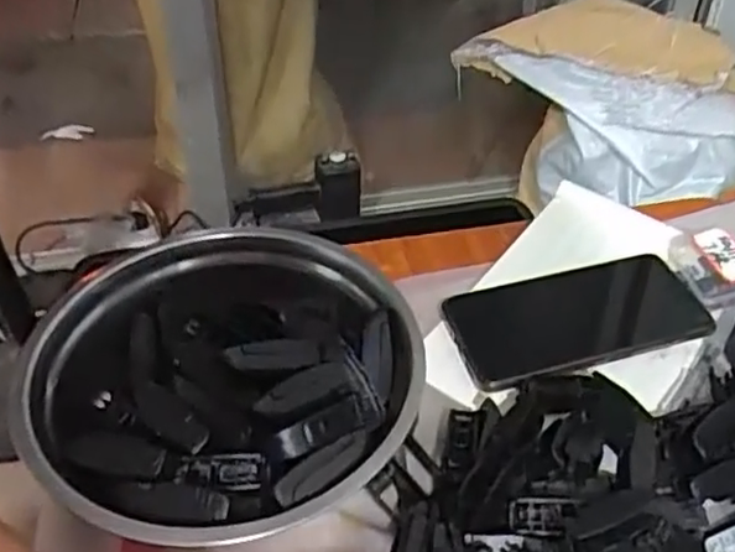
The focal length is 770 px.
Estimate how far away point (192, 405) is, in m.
0.381
